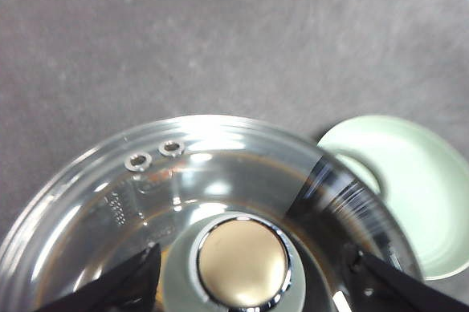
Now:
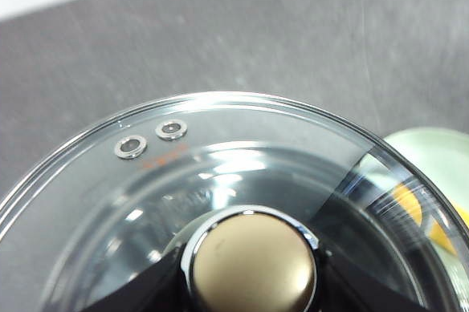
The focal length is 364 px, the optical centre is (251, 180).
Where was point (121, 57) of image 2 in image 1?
[63, 34]
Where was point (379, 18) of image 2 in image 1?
[327, 11]
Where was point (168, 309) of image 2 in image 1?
on the gripper
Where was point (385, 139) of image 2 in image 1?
[337, 124]
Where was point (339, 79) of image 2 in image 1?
[291, 67]
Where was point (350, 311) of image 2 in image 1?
on the gripper
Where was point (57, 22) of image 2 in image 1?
out of view
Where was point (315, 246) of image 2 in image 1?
moved
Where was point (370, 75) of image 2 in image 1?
[320, 65]
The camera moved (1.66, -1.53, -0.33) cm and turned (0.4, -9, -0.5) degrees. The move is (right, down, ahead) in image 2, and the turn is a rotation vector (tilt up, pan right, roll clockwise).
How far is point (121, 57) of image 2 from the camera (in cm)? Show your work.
Same point in image 1: (63, 34)
Lens distortion: small
Without the rotation = (63, 34) rotated by (-0.4, 9, 0.5) degrees = (132, 45)
Parallax in y = 45 − 57 = -12 px
Pixels from centre = 45 − 180 = -135 px
Depth = (focal length × move down − pixels from centre × move ahead) / parallax = (364 × (-1.53) − (-135) × (-0.33)) / (-12) = (-556.92 − 44.55) / (-12) = -601.47 / (-12) = 50.1 cm
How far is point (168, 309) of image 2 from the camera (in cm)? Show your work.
Same point in image 1: it moves with the camera, so can't triangulate
Depth by eye ≈ 10.7 cm
